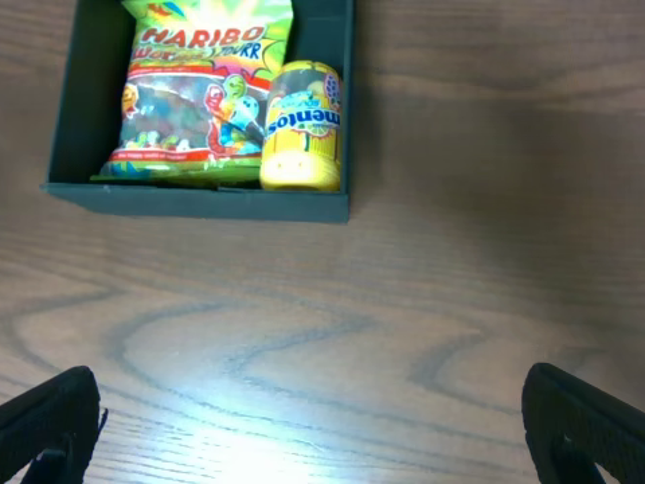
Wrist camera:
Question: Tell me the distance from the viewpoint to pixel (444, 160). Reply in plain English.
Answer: Depth: 34.5 centimeters.

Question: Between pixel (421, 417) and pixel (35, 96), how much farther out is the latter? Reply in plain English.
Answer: About 5.9 centimeters.

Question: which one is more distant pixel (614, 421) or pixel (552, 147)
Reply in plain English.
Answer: It's pixel (552, 147).

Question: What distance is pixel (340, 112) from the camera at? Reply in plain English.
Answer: Roughly 30.6 centimeters.

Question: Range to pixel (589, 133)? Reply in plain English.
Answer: Close to 34.4 centimeters.

